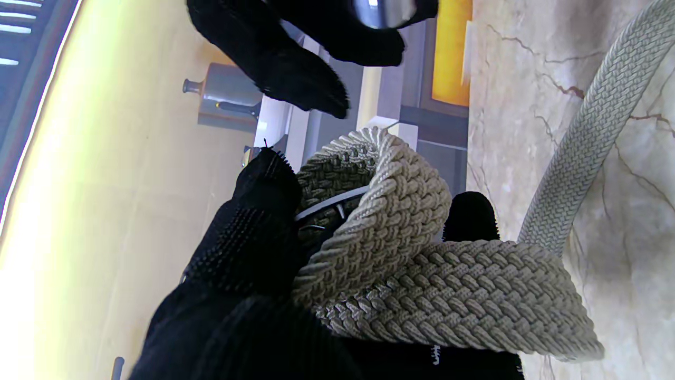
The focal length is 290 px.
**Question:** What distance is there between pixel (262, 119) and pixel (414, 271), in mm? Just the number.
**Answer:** 391

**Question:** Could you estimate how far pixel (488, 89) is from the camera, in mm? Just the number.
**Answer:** 412

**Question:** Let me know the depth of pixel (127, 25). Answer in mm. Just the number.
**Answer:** 444

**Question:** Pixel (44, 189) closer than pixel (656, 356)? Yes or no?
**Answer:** No.

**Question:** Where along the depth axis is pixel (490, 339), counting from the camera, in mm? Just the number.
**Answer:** 78

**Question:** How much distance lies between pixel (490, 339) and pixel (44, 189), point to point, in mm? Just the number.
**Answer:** 538

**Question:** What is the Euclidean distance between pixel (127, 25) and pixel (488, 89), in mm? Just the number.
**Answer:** 554

